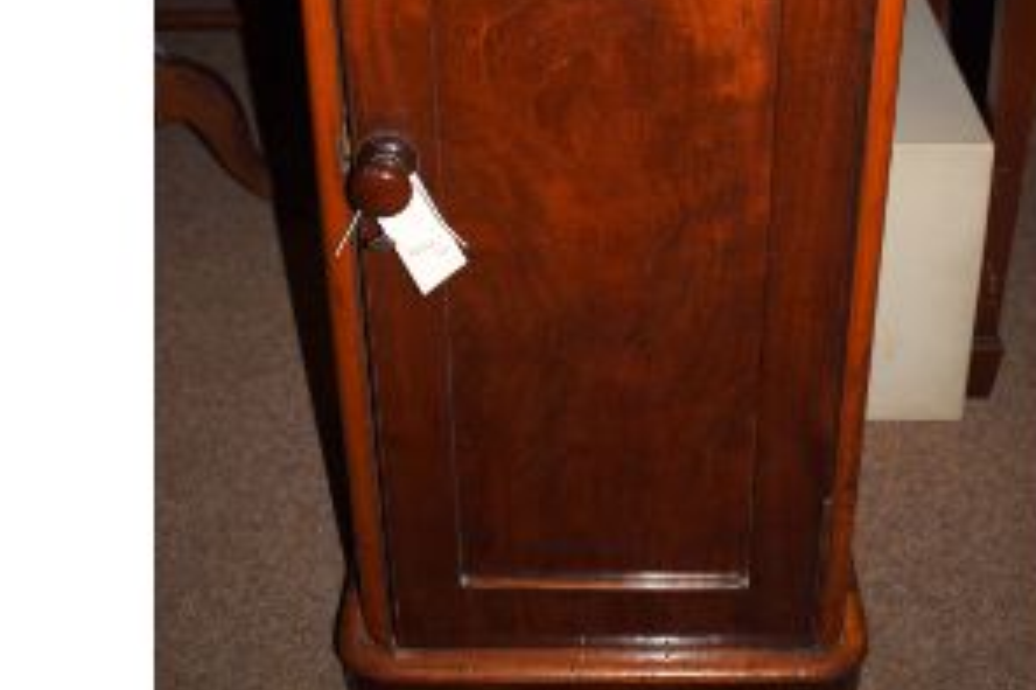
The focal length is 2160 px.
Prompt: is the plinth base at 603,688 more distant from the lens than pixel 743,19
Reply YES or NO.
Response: YES

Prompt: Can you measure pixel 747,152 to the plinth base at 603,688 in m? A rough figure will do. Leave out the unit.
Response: 0.4

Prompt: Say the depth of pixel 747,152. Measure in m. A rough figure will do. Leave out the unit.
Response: 1.2

